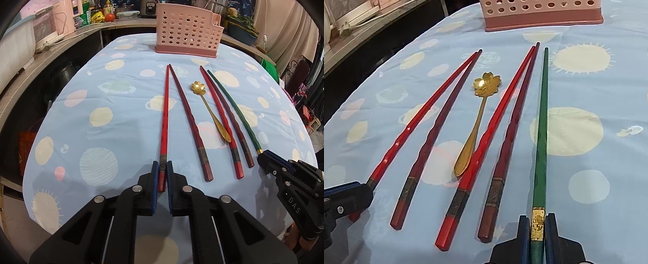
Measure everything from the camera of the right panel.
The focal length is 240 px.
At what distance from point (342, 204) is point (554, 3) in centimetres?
34.4

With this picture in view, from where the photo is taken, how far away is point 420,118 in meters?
0.233

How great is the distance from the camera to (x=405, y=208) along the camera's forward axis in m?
0.157

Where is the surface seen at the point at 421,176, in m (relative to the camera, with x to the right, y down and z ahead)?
(-0.050, 0.032, 0.175)

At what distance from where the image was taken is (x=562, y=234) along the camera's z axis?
0.113 meters

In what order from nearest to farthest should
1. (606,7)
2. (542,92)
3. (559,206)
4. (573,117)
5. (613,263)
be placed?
(613,263) < (559,206) < (573,117) < (542,92) < (606,7)

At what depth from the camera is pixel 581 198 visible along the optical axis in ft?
0.407

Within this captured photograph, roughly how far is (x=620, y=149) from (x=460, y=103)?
5.92 inches

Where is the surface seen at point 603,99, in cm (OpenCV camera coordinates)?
(9.4, -2.9, 17.7)

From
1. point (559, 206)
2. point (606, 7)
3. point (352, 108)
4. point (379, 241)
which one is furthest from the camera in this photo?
point (606, 7)

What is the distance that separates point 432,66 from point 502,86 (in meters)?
0.139

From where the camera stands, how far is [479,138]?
0.186m

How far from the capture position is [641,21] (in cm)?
28.4

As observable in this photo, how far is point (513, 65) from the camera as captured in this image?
0.844 ft

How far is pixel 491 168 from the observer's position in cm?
16.1

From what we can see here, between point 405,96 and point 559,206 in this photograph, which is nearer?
point 559,206

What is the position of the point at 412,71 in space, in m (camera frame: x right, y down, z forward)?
(-0.109, -0.089, 0.331)

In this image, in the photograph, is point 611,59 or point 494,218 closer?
point 494,218

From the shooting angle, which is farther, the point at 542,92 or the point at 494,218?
the point at 542,92

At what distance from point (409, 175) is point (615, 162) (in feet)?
0.490

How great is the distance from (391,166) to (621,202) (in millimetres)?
179

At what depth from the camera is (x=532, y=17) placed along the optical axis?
327mm

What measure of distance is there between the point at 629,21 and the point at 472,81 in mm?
254
